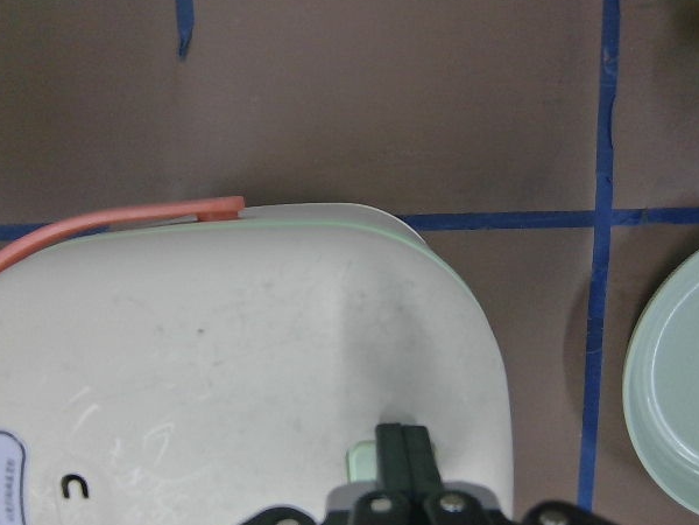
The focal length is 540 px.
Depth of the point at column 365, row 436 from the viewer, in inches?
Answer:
6.1 inches.
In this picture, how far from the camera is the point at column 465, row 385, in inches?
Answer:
6.2 inches.
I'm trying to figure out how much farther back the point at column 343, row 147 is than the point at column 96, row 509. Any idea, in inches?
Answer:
6.3 inches.
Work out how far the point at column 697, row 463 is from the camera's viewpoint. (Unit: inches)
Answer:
13.2 inches.
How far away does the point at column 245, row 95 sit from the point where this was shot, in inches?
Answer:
12.5 inches.
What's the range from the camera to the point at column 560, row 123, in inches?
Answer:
12.3 inches.
